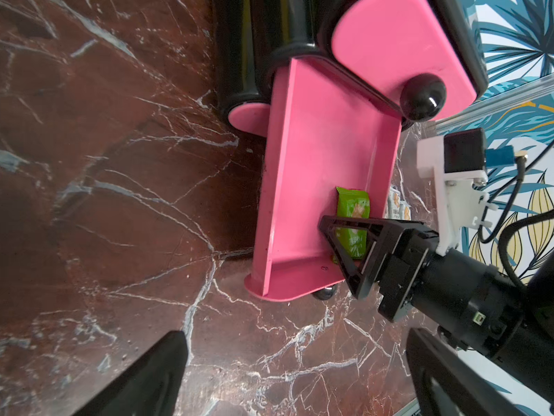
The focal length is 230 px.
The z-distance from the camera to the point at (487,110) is sixty-seven centimetres.
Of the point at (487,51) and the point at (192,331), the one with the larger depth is the point at (487,51).
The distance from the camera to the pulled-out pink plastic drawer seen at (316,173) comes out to twenty-two centimetres.
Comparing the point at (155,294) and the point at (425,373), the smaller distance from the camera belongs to the point at (425,373).
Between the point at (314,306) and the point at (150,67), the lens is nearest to the point at (150,67).
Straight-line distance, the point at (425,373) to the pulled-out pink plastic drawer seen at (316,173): seventeen centimetres.
